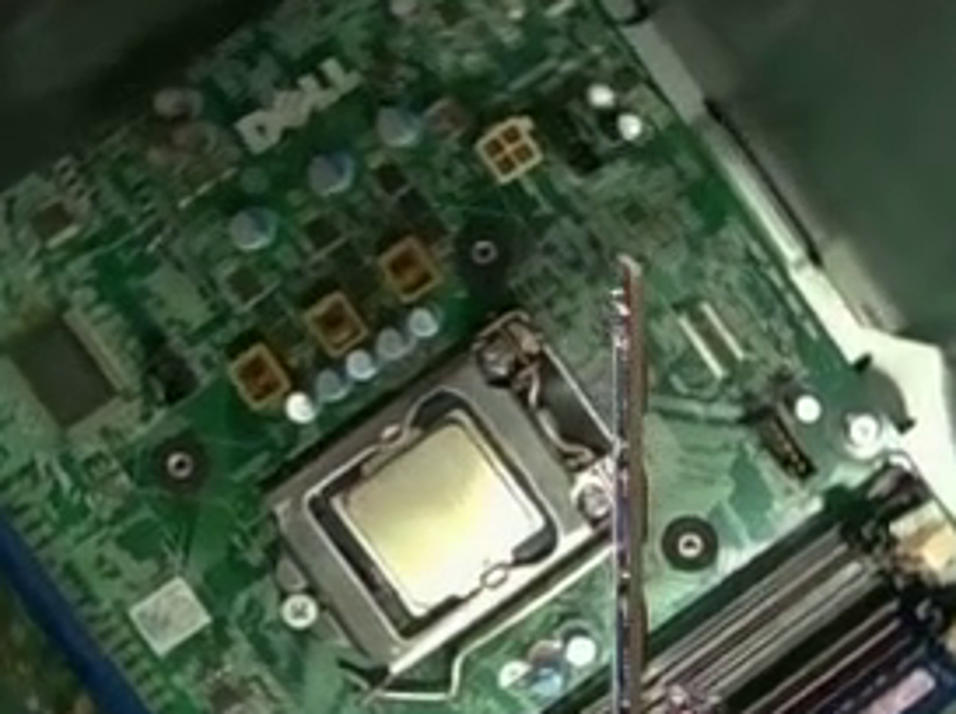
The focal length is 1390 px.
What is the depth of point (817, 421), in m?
0.294
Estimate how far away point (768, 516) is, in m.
0.293
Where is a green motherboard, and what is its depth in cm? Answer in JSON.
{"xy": [253, 369], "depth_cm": 27.8}
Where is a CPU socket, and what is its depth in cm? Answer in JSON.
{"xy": [456, 509], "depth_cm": 28.0}
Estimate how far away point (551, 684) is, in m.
0.281
